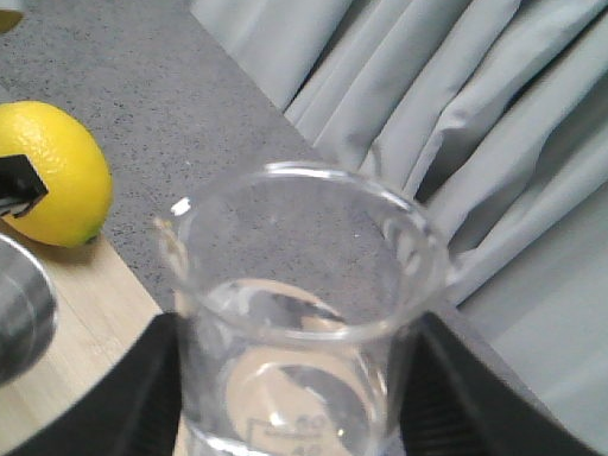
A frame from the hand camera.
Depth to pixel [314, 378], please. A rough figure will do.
4 inches
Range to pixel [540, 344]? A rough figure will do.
23 inches
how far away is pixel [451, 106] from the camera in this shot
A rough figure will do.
21 inches
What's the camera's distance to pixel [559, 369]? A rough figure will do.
22 inches
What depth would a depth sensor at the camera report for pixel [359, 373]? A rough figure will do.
4 inches
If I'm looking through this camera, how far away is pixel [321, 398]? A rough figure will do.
4 inches
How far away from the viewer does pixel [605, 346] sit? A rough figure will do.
21 inches
